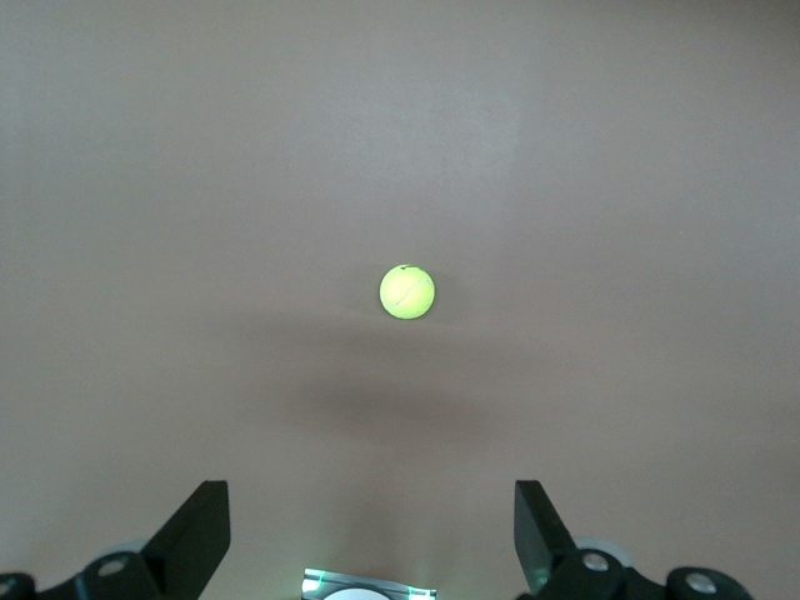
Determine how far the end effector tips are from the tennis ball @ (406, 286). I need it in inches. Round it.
17in

